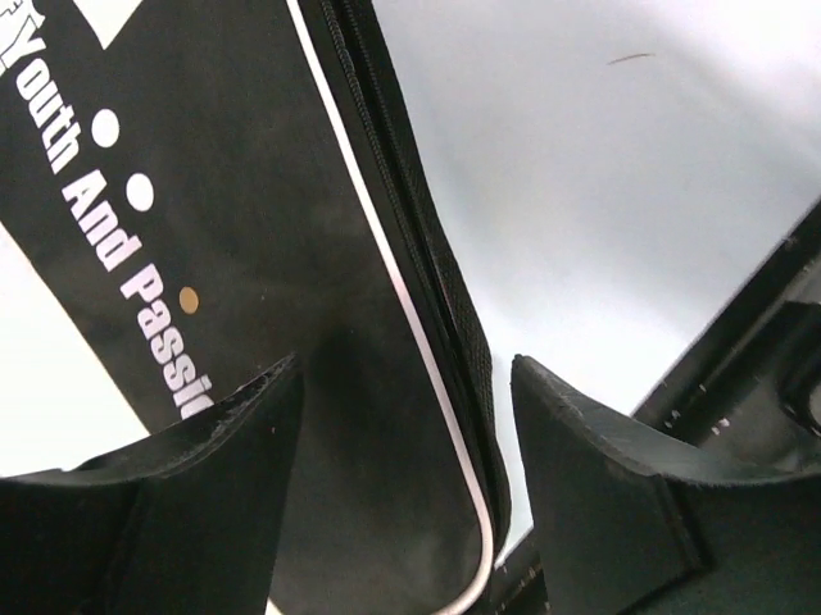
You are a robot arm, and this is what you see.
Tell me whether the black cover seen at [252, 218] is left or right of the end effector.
The black cover seen at [252, 218]? left.
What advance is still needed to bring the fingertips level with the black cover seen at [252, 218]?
Roughly 41 mm ahead of the tips.
